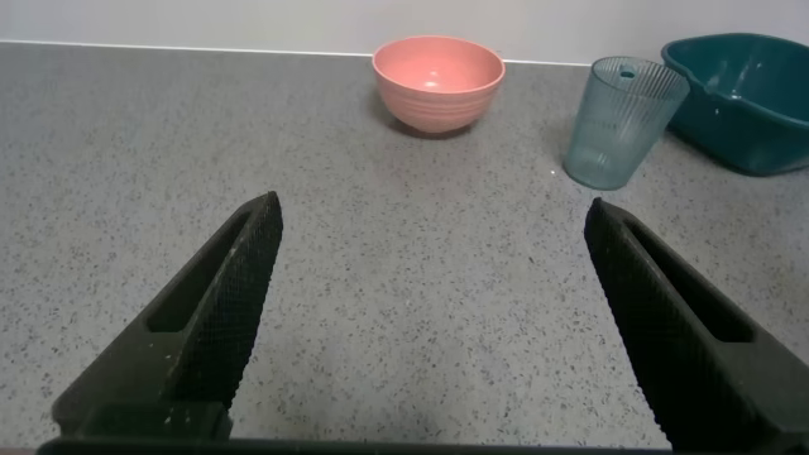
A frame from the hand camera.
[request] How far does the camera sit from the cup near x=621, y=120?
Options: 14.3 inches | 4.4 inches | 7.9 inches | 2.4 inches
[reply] 14.3 inches
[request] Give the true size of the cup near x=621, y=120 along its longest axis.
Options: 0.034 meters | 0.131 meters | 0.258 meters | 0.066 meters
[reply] 0.131 meters
